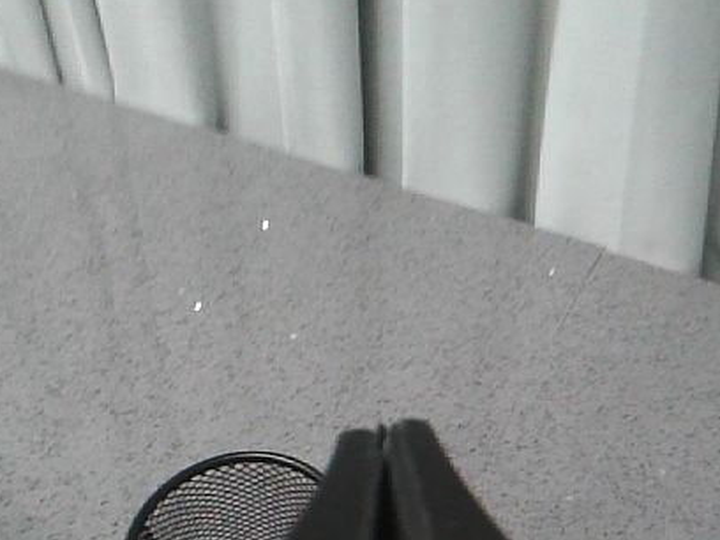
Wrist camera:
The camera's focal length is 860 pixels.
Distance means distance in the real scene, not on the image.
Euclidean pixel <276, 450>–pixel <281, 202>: 0.260 m
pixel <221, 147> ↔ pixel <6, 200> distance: 0.181 m
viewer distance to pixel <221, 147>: 0.773 m
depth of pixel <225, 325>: 0.586 m
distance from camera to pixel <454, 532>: 0.084 m
